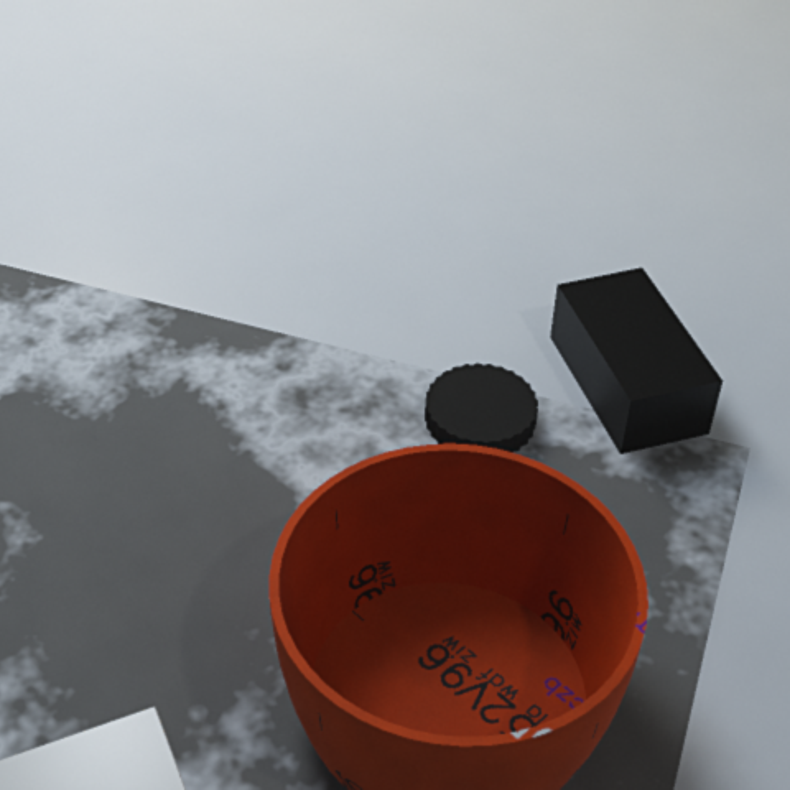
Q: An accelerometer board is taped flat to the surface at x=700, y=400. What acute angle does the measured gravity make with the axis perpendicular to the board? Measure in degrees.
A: 90
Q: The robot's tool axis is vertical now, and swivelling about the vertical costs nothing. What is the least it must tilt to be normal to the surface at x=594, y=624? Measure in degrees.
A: 79
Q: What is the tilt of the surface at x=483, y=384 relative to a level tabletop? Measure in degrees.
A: 0
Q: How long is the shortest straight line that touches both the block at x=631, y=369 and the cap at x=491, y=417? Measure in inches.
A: 1.1
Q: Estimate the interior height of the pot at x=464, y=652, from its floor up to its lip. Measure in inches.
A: 2.9
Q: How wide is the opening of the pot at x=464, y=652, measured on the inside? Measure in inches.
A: 5.1
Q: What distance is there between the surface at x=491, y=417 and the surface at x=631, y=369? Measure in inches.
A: 2.7
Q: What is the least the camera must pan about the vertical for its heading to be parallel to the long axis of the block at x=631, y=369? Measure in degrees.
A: 19
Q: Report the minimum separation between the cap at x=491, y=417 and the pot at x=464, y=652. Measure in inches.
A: 2.7
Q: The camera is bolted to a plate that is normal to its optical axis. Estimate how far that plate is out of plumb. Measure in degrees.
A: 45
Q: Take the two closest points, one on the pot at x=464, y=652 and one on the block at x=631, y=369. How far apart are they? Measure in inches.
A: 3.6
